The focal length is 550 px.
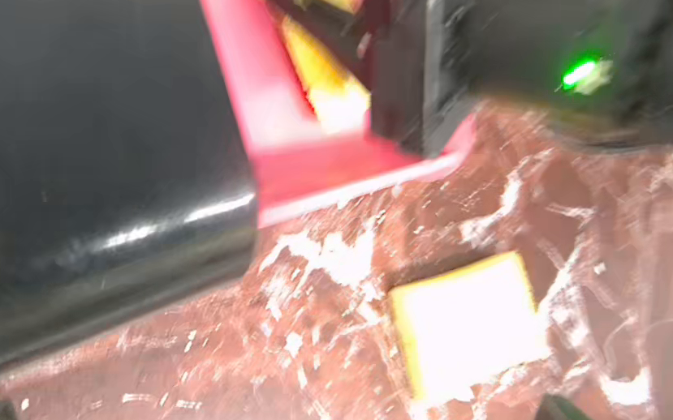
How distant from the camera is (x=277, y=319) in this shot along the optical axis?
0.348 m

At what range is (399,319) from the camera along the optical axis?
394mm

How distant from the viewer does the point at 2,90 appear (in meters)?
0.117

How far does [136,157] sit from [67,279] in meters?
0.031

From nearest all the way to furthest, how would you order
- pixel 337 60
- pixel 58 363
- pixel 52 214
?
pixel 52 214 < pixel 337 60 < pixel 58 363

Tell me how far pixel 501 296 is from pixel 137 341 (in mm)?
266

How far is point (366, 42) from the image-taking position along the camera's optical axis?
22.7cm

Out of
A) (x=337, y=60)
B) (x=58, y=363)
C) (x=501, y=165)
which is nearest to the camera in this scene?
(x=337, y=60)

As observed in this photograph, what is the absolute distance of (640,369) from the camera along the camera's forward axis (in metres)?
0.545

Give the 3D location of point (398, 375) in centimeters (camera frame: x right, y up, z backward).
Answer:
(3.7, -9.9, -39.3)

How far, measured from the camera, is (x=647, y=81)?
0.555 feet

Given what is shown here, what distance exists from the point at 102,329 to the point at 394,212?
30.8 centimetres

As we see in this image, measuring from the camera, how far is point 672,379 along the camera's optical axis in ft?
1.862

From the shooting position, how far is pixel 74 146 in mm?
125

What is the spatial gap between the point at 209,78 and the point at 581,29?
4.50 inches

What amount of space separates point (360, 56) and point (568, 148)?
0.387m

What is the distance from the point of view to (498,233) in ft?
1.561

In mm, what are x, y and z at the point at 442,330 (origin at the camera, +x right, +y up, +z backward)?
(69, -73, -403)

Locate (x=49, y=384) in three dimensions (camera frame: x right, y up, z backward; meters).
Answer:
(-0.145, -0.080, -0.273)

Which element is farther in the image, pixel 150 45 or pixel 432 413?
pixel 432 413

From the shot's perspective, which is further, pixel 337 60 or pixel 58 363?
pixel 58 363

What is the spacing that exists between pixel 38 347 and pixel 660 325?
1.923 ft

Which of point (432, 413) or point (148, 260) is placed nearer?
point (148, 260)
